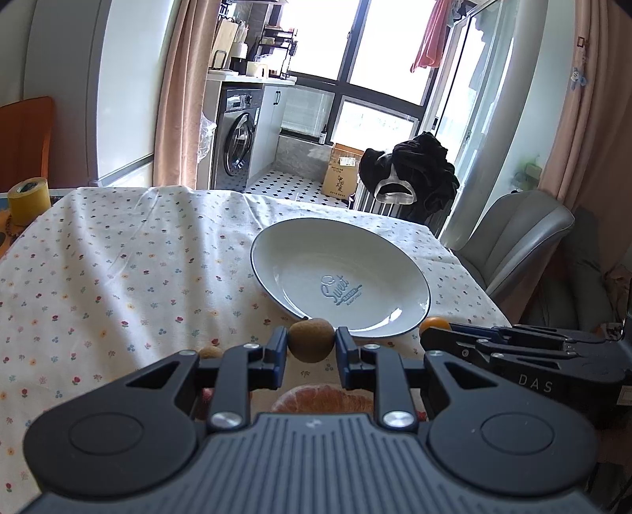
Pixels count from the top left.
In the comparison between the point at [204, 291] and the point at [205, 57], the closer to the camera is the point at [204, 291].
The depth of the point at [320, 407] is 0.20 m.
Straight-line distance, the point at [416, 115] to the point at [205, 57]: 2.10 m.
